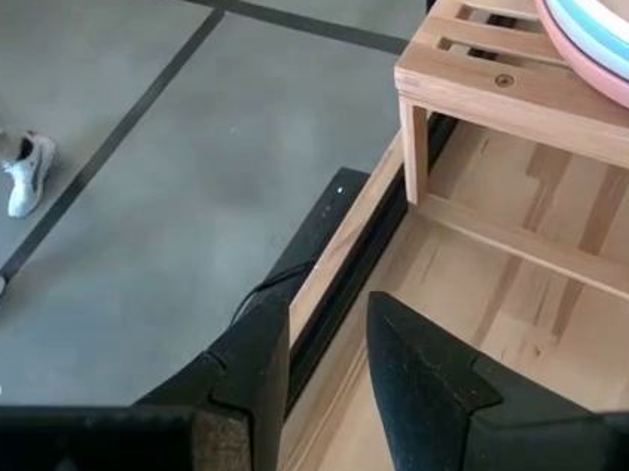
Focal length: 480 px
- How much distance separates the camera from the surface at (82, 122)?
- 6.1 ft
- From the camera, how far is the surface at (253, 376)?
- 0.2 ft
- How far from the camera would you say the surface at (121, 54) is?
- 6.6 ft
